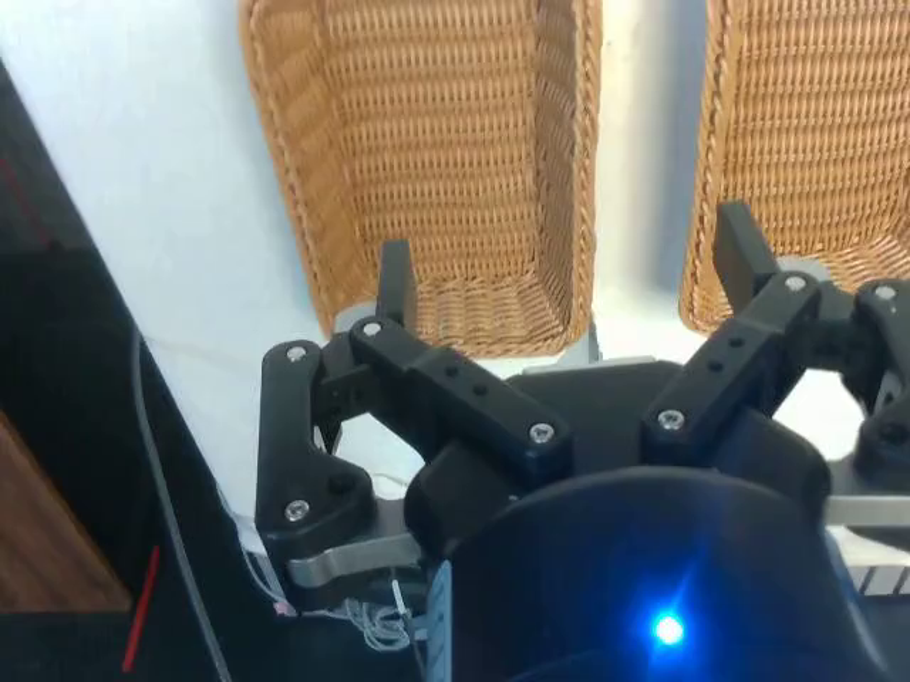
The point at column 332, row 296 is 5 cm above the table.
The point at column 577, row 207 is 6 cm above the table.
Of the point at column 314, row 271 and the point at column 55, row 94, the point at column 314, row 271 is higher.
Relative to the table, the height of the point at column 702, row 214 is 6 cm.
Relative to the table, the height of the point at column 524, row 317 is 5 cm.
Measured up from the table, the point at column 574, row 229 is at 6 cm.
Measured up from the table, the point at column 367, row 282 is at 2 cm.
